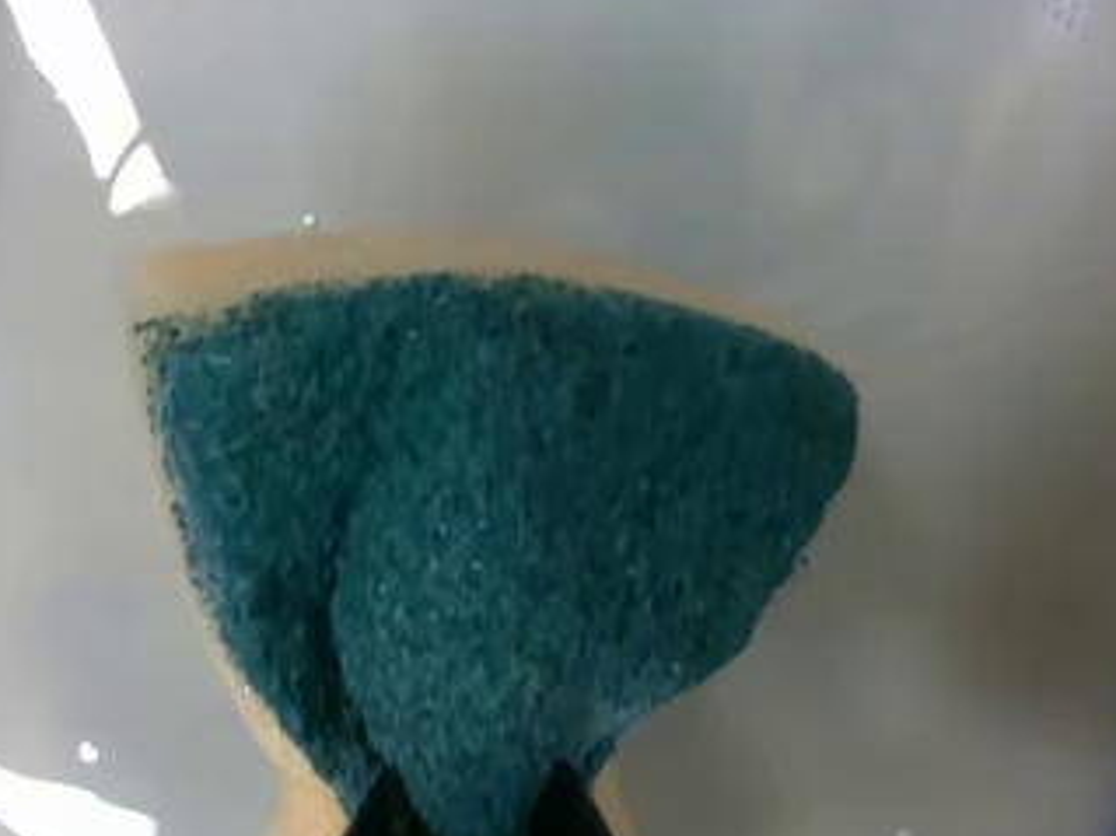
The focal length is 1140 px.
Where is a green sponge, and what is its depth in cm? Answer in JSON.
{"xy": [509, 470], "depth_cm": 9.9}
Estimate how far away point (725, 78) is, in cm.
12.6
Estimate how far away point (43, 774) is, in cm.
14.0
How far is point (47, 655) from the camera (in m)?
0.137
